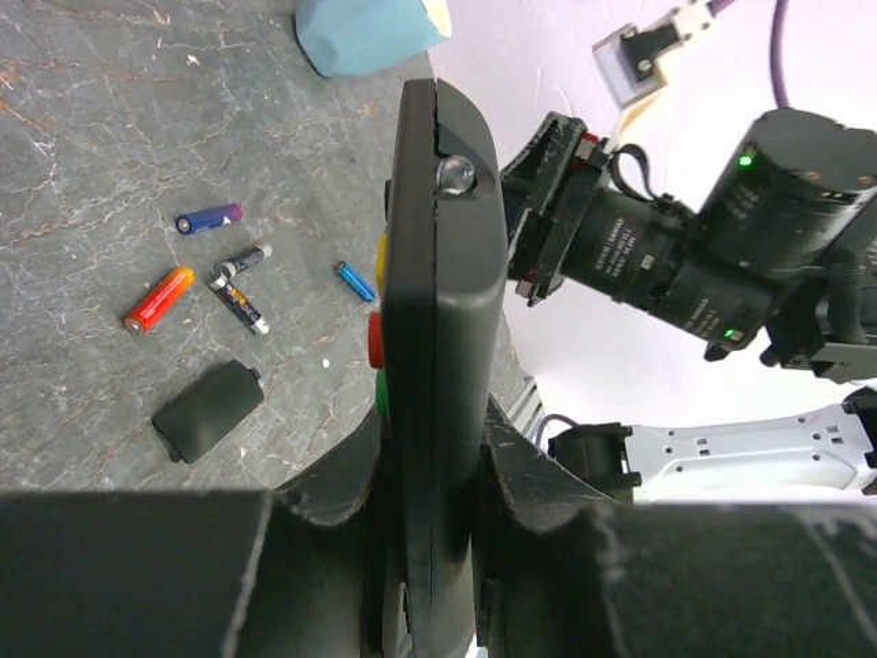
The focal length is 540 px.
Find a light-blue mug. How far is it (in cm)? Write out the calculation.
Pixel: (348, 37)
Edges: (298, 38), (444, 38)
Span in the image = 444 - 298 = 146 px
Real span ≈ 11.9 cm
Distance = focal length · real span / span in the image = 540 · 11.9 / 146 = 44.0 cm
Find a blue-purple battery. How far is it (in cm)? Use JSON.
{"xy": [202, 220], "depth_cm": 28.3}
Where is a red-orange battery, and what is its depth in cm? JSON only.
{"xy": [159, 300], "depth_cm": 24.6}
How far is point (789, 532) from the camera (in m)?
0.032
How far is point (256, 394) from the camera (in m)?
0.283
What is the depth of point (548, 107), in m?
0.766
